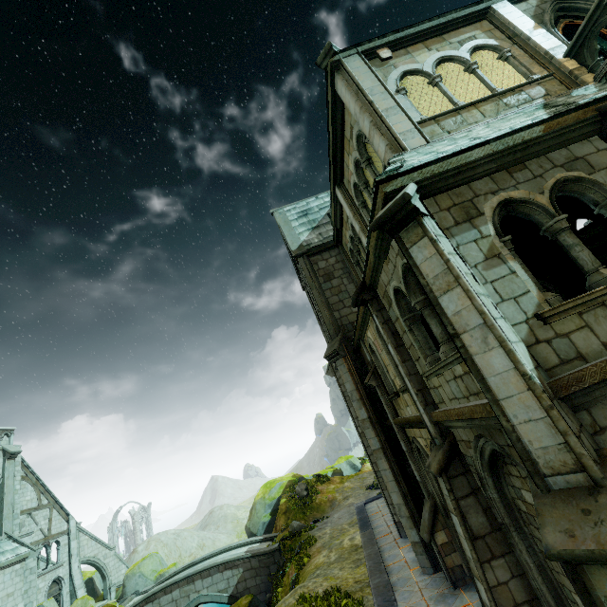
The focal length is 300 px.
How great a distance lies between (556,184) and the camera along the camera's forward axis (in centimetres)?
484

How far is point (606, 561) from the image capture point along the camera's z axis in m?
2.72

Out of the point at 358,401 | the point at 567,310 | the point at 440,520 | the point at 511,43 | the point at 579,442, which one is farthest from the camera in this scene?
the point at 358,401

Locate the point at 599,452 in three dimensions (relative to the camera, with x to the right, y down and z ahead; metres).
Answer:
(3.15, 1.59, 3.22)

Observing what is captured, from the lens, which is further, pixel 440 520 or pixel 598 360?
pixel 440 520

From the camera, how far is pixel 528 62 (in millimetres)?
7488

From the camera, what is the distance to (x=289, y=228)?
18.3m

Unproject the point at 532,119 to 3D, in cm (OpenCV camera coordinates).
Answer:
(397, -318, 526)

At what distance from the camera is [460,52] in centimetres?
789

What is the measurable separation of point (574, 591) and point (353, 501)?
22.3 meters

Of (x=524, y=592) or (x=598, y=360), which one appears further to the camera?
(x=524, y=592)

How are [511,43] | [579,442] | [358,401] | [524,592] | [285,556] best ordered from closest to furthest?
[579,442] < [524,592] < [511,43] < [358,401] < [285,556]

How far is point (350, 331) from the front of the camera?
14.6m

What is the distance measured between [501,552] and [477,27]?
1246cm

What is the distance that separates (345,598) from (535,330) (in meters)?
11.9

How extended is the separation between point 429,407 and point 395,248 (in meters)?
3.64

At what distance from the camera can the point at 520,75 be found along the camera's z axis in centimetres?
755

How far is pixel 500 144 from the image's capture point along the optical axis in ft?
15.9

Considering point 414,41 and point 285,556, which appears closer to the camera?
point 414,41

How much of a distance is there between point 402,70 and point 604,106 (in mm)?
4806

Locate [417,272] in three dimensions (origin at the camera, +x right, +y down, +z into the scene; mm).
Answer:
(1675, -452, 4449)

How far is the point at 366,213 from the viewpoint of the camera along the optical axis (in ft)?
35.6

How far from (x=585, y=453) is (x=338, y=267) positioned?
13.3m
